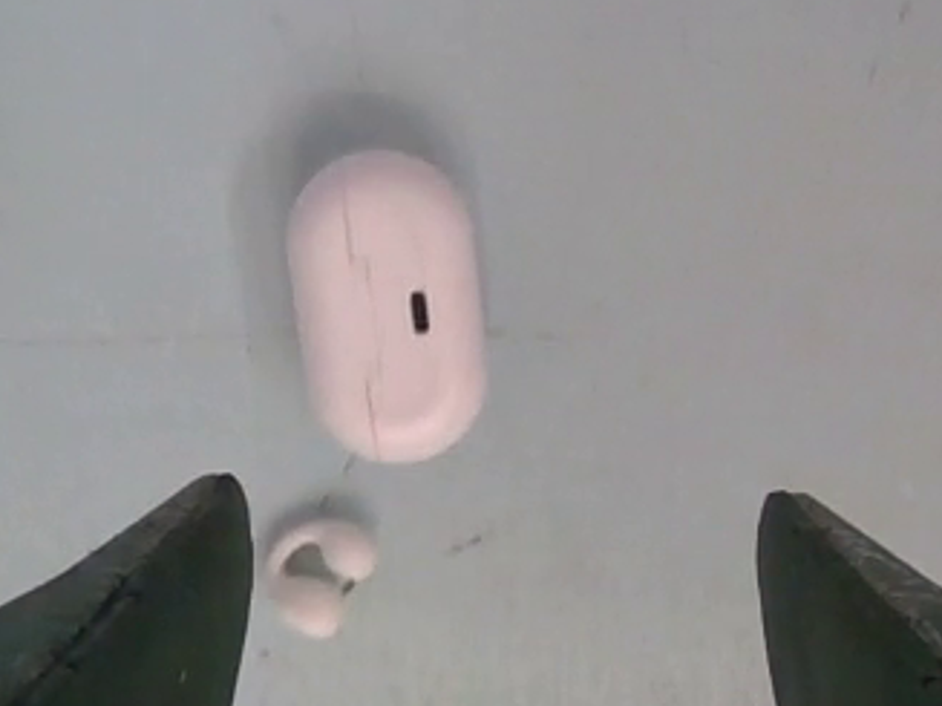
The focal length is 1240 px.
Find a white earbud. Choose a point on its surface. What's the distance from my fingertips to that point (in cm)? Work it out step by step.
Where the fingertips would meet: pixel (492, 519), depth ≈ 14.9 cm
White earbud: pixel (303, 597), depth ≈ 28.3 cm
Forward = object depth - fingertip depth = 28.3 - 14.9 = 13.4 cm
Right of the fingertips ≈ -4.5 cm
Down from the fingertips ≈ 3.4 cm
Distance = √(forward² + right² + down²) = √(13.4² + (-4.5)² + 3.4²) = 14.5 cm
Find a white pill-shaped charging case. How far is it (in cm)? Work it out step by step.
Pixel: (381, 246)
Edge pixels: (369, 151), (407, 463)
Size in pixels = √((407 - 369)² + (463 - 151)²) = 314 px
True size ≈ 6.7 cm
Depth = focal length × true size / size in pixels = 1240 × 6.7 / 314 = 26.5 cm
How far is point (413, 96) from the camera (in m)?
0.28
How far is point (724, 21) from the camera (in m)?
0.28
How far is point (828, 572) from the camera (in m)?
0.12
